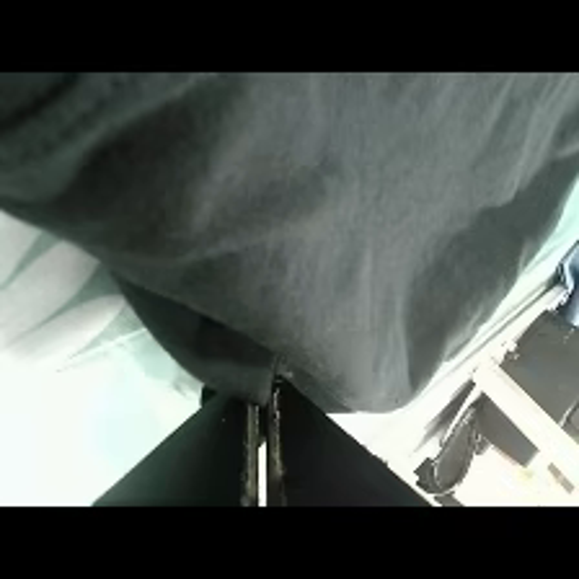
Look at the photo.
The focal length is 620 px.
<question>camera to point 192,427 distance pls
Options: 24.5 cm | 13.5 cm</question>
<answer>13.5 cm</answer>
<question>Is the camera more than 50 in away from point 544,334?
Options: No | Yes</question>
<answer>No</answer>
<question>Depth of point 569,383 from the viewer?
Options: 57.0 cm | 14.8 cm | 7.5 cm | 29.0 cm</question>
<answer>57.0 cm</answer>
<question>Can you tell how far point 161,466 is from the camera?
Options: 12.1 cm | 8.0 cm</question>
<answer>12.1 cm</answer>
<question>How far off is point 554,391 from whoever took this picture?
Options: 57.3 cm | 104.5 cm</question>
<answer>57.3 cm</answer>
